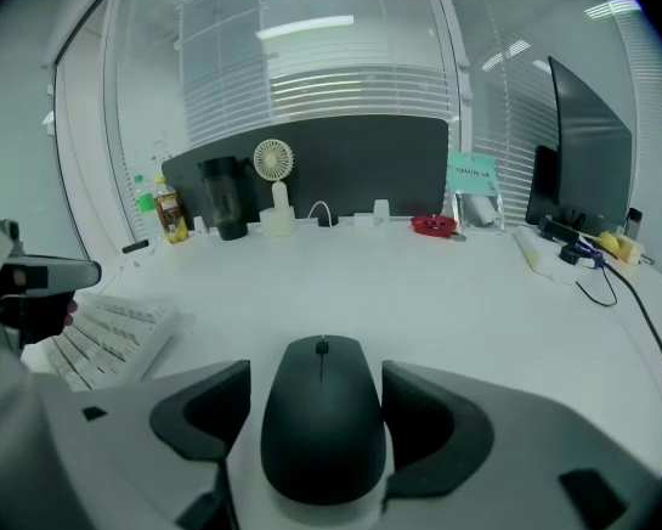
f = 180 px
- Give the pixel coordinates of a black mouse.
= (323, 416)
